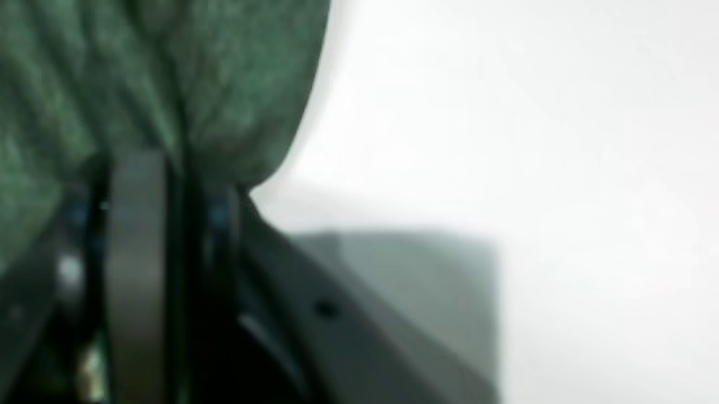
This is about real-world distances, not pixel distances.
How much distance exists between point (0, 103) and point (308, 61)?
0.06 metres

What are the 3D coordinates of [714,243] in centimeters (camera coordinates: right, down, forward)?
(4.7, 0.6, 10.8)

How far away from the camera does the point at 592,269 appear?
4.40 inches

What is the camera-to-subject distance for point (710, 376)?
108 millimetres

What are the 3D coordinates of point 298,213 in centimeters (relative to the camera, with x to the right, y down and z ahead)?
(-1.1, 0.2, 12.0)

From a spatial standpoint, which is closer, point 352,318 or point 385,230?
point 352,318

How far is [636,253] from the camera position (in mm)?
111

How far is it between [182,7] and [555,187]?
0.07 metres

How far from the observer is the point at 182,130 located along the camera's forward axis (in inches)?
4.74

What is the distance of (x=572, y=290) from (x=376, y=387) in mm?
47

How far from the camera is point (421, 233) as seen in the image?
11.7cm

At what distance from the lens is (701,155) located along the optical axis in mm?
109

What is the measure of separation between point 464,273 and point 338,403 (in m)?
0.05

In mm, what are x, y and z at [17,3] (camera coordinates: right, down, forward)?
(-65, -38, 128)

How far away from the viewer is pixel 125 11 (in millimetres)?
122

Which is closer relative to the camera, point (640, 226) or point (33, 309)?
point (33, 309)

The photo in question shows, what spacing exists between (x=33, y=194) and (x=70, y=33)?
31 millimetres

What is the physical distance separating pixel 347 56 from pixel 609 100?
0.04 metres

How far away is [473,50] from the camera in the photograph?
0.12 metres

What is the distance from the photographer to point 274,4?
0.383 ft
